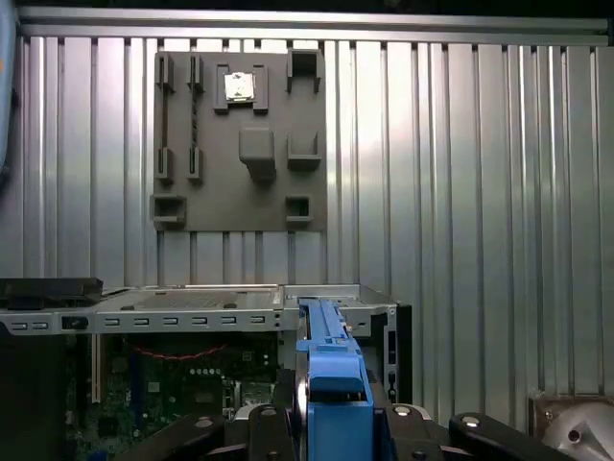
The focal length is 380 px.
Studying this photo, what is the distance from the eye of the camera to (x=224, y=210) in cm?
46.0

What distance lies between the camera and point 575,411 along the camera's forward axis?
0.467 metres

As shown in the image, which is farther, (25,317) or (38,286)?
(38,286)

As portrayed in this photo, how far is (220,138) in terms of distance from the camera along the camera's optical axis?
458 millimetres

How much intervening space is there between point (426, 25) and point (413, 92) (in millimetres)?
90

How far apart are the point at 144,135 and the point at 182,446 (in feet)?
1.444

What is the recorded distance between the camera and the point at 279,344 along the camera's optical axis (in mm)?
448

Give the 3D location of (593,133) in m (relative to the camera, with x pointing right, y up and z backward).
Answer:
(0.379, 0.134, -0.497)

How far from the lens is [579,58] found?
49.7 cm

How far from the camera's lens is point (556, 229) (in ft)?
1.606

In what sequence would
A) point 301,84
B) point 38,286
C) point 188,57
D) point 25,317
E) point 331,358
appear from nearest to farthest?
point 331,358
point 25,317
point 38,286
point 188,57
point 301,84

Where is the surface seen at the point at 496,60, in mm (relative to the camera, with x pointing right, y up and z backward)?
(247, 227, -490)

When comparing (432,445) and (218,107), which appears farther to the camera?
(218,107)

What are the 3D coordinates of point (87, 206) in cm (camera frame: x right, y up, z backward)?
(-26.6, 3.6, -45.7)

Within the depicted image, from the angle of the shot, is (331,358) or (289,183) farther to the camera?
(289,183)

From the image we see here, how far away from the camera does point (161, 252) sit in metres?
0.462

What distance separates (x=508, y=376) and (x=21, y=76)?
708 mm

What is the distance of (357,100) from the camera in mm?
478

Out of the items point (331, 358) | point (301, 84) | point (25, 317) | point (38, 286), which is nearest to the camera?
point (331, 358)

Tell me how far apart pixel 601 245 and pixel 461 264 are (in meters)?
0.191

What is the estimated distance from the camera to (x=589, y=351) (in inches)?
19.18

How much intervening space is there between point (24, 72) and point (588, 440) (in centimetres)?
79.7

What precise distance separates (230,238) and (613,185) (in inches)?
19.87
